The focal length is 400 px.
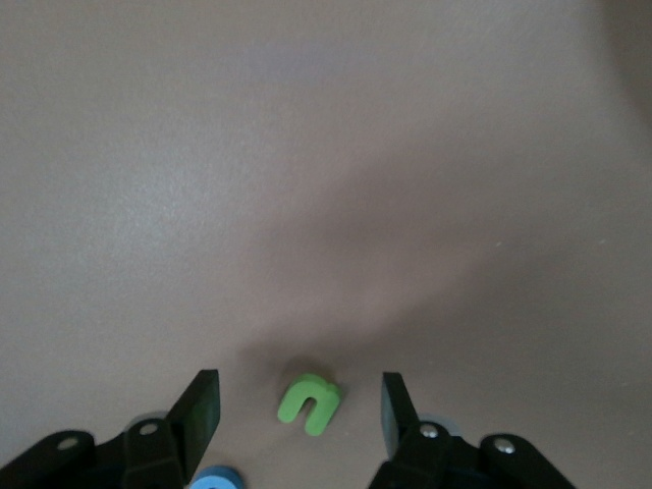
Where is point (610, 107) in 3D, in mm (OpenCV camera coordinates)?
(125, -61, 173)

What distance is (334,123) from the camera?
0.571 ft

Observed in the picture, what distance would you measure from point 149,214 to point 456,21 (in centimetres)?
16.0

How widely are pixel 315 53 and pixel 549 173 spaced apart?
0.117 m

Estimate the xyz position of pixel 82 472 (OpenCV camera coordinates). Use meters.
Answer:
(-0.063, 0.058, 0.100)

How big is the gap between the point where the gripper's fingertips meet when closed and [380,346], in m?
0.043

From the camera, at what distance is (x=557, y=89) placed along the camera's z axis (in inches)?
6.78

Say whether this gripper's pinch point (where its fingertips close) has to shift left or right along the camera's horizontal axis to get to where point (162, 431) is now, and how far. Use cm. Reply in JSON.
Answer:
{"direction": "left", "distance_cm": 3.7}

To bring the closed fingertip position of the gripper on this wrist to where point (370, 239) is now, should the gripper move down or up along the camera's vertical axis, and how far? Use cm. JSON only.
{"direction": "up", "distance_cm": 6.3}

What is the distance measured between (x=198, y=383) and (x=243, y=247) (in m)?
0.063

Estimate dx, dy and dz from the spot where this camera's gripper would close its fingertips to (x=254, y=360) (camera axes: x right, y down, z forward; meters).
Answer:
(-0.024, -0.006, 0.023)

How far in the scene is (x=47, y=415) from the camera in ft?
0.624

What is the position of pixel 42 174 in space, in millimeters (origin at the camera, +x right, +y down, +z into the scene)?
(-130, -32, 177)

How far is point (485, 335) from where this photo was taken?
0.185 metres

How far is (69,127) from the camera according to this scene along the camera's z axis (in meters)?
0.175

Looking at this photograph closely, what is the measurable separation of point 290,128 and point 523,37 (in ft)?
0.356

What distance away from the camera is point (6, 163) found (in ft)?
0.579

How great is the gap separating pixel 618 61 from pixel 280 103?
149 mm

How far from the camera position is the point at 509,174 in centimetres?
17.6

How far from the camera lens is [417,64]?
6.74 inches

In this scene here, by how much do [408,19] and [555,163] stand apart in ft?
0.299

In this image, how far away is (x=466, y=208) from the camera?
0.178 m
